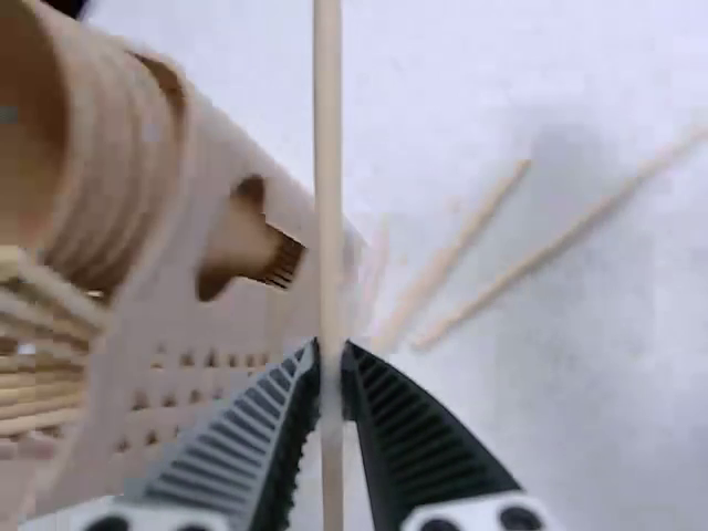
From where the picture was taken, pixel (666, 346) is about 24 cm away.
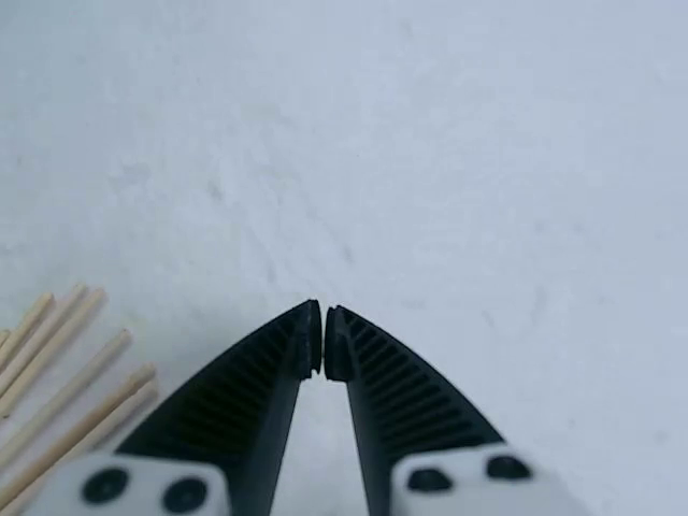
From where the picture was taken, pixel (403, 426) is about 9 cm away.
